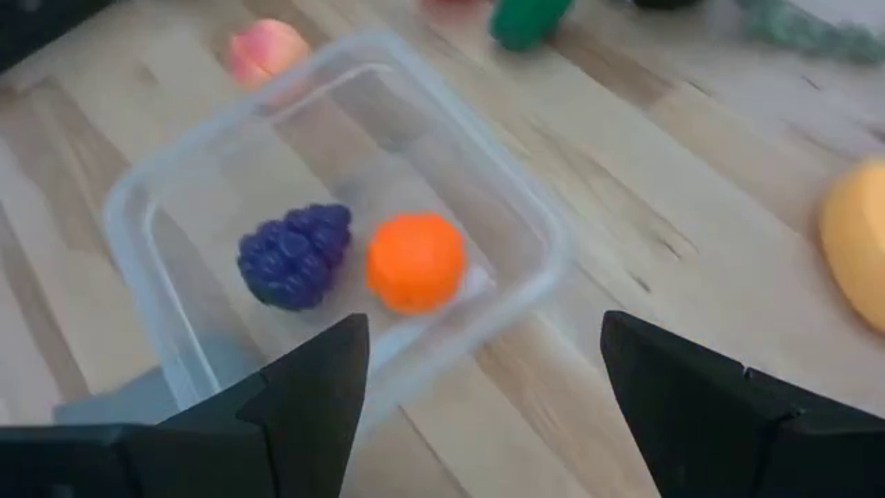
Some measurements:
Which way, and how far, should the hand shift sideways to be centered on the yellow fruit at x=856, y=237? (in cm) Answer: 18.1 cm to the right
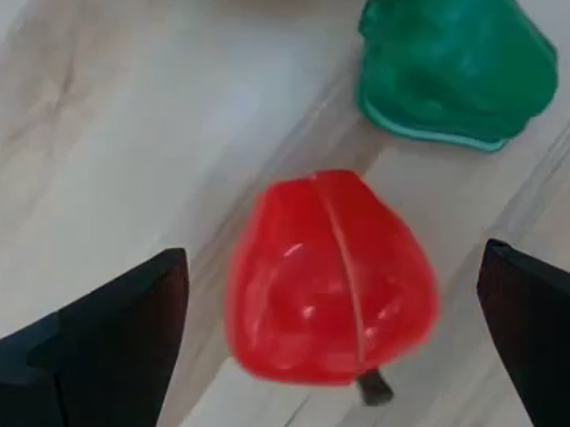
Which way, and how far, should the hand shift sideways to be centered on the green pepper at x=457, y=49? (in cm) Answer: 3.3 cm to the right
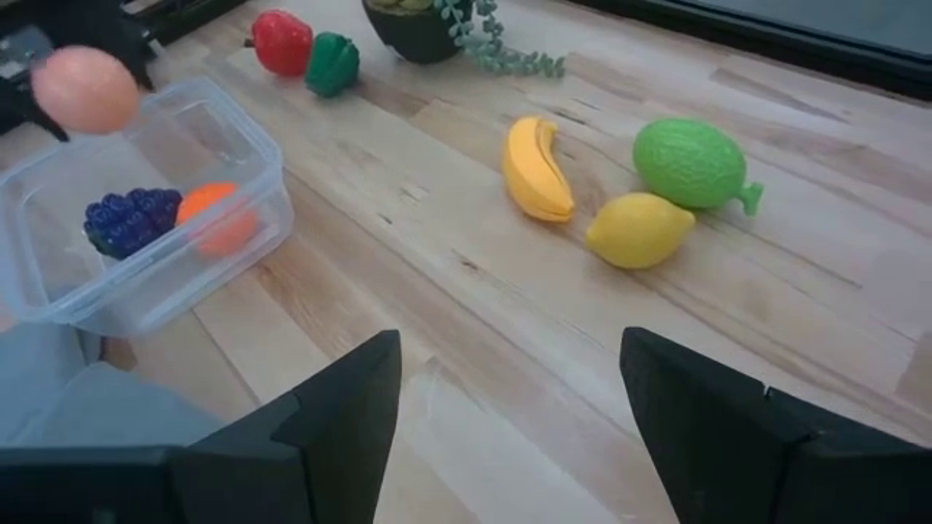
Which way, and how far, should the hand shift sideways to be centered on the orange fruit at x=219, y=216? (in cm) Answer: 15.6 cm to the left
